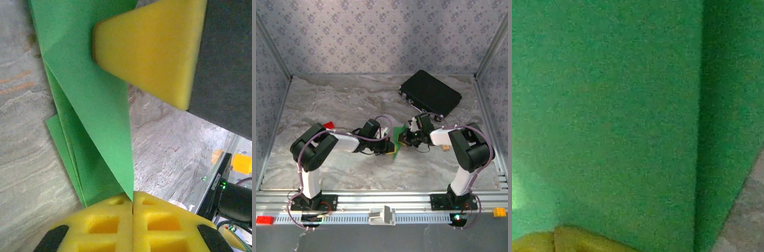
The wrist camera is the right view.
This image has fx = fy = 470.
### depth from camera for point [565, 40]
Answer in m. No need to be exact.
Approximately 0.08m.

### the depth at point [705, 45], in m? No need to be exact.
0.06m or so.

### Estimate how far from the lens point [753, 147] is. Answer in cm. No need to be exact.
I'd say 6cm.

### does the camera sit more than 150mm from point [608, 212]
no

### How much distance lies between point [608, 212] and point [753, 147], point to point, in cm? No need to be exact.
~3cm

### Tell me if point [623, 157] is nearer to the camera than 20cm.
yes

